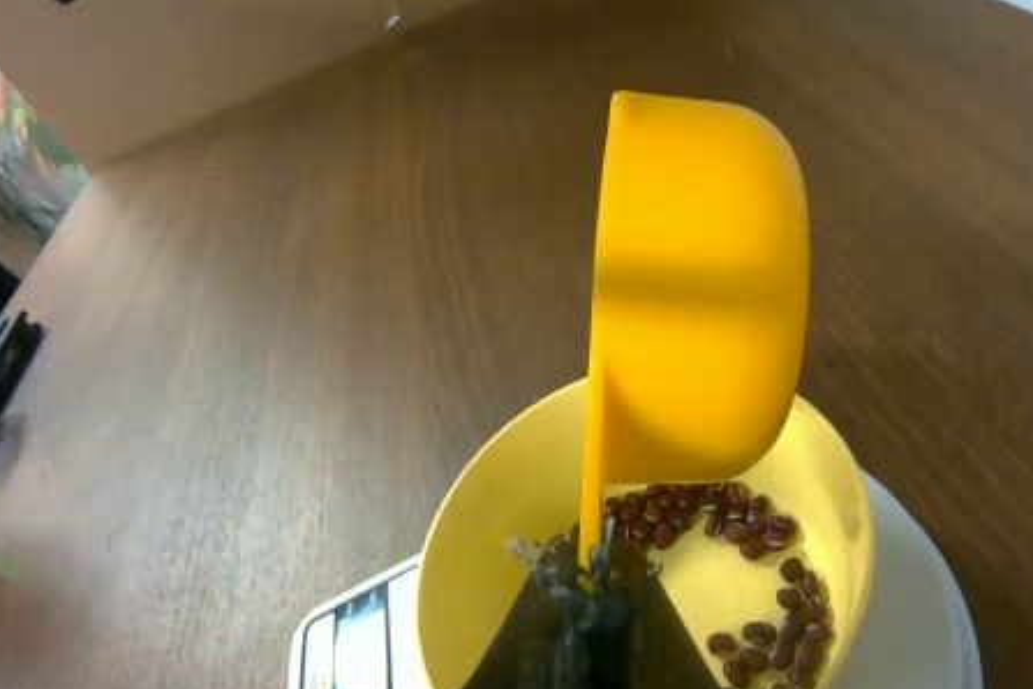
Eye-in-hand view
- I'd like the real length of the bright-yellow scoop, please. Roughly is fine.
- 6 cm
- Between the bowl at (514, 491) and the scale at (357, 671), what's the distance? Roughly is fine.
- 10 cm
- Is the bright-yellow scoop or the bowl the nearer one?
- the bright-yellow scoop
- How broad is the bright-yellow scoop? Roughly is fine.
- 3 cm
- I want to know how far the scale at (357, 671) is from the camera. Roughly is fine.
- 26 cm
